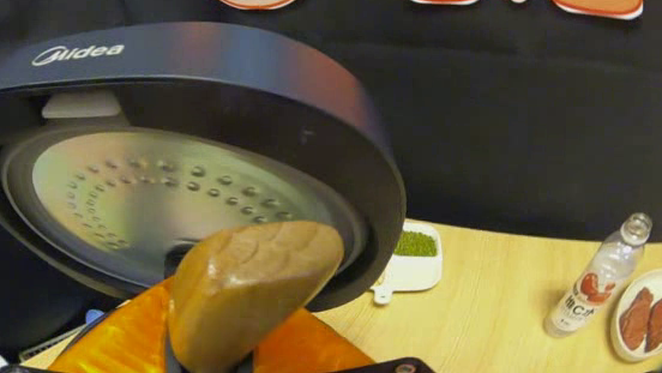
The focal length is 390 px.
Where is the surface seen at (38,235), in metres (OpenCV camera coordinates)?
(-0.166, 0.044, 0.181)

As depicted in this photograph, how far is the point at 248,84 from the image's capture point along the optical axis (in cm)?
9.6

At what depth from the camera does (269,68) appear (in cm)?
10.5

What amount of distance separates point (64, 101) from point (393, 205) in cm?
12.1

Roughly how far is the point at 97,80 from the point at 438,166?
616mm

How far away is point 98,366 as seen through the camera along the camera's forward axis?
0.077m

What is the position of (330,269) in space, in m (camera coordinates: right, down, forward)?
(0.001, 0.023, 0.092)

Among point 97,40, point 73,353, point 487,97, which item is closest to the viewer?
point 73,353

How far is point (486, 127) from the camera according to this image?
57.7 cm

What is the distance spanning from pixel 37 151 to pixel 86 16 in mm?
953

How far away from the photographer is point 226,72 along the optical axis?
0.316ft

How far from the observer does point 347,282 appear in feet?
0.696

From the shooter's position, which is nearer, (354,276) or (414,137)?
(354,276)

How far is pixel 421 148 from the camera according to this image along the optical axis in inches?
25.41

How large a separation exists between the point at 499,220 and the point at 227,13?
66.2cm

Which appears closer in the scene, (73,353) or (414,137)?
(73,353)

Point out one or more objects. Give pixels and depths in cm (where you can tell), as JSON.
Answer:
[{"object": "white dish", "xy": [416, 256], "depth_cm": 56.1}, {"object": "plate", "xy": [648, 313]}, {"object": "small bottle", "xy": [595, 278]}, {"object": "lid", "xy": [178, 145]}, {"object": "wooden spoon", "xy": [250, 288], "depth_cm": 8.1}]

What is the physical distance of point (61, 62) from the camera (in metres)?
0.094
